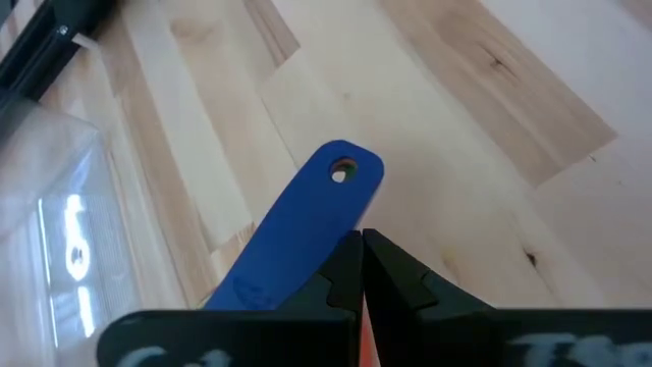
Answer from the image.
In terms of distance to the camera, between pixel <359, 20> and pixel <206, 334> the larger belongs to pixel <359, 20>.
In terms of distance to the camera, between pixel <362, 172> and pixel <476, 81> the larger belongs to pixel <476, 81>.
As the crow flies, pixel <634, 250> to pixel <532, 246> is 0.034m.
Pixel <532, 246> is at a depth of 0.143m.
The estimated distance from pixel <359, 20> to pixel <206, 334> is 0.205m.
In this image, the depth of pixel <634, 250> is roughly 0.128m.
From where the picture was taken, pixel <539, 232> is about 0.143m away.
